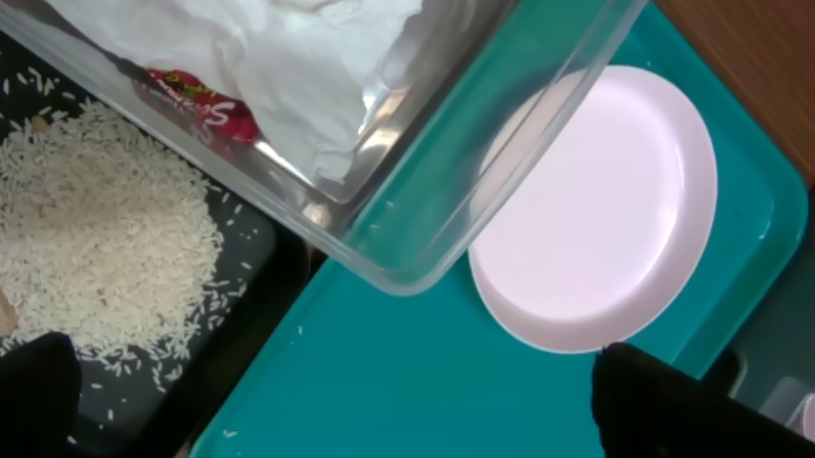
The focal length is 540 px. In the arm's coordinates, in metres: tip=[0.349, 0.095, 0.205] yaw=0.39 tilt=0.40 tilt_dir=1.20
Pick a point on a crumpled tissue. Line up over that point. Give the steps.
Crumpled tissue: at (254, 7)
Spot straight below the gripper: (249, 207)
Error right in the picture ≈ 0.008 m
Error up in the picture ≈ 0.080 m
Picture right, in the arm's axes = (cos(yaw), sin(yaw)) = (cos(0.39), sin(0.39)) = (0.925, 0.380)
Picture up, in the arm's axes = (-sin(yaw), cos(yaw)) = (-0.380, 0.925)
Move = error right × picture right + error up × picture up = 0.008 × (0.925, 0.380) + 0.080 × (-0.380, 0.925) = (-0.023, 0.077) m
Goal = tip + move = (0.349, 0.095) + (-0.023, 0.077) = (0.326, 0.172) m
Length of the move = √((-0.023)² + 0.077²) = 0.080 m
Lined up already (within 0.02 m)? 0.080 ≥ 0.02, so no
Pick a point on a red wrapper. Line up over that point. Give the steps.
Red wrapper: at (196, 97)
Spot straight below the gripper: (249, 207)
Error right in the picture ≈ -0.017 m
Error up in the picture ≈ 0.040 m
Picture right, in the arm's axes = (cos(yaw), sin(yaw)) = (cos(0.39), sin(0.39)) = (0.925, 0.380)
Picture up, in the arm's axes = (-sin(yaw), cos(yaw)) = (-0.380, 0.925)
Move = error right × picture right + error up × picture up = -0.017 × (0.925, 0.380) + 0.040 × (-0.380, 0.925) = (-0.031, 0.031) m
Goal = tip + move = (0.349, 0.095) + (-0.031, 0.031) = (0.318, 0.126) m
Length of the move = √((-0.031)² + 0.031²) = 0.044 m
Lined up already (within 0.02 m)? 0.044 ≥ 0.02, so no
